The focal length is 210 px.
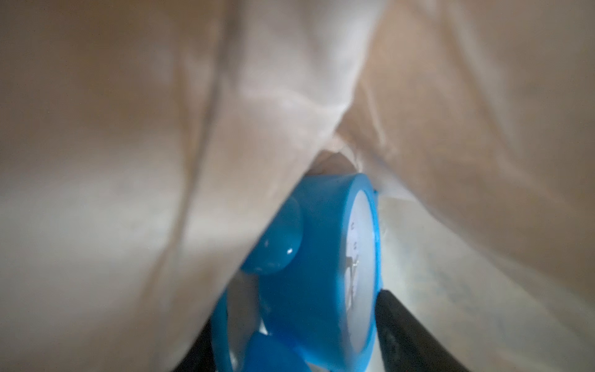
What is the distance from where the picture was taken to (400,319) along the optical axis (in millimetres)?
74

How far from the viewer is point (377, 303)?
0.089 m

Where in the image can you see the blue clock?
[309, 257]

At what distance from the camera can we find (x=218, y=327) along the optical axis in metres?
0.075

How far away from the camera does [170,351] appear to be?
0.207 feet

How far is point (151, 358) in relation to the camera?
0.065m

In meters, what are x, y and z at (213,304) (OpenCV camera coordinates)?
(-0.032, 0.042, 0.077)

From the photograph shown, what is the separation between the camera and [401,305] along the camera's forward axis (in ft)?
0.263

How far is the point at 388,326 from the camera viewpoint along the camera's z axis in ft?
0.260

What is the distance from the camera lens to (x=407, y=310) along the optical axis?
0.077 metres
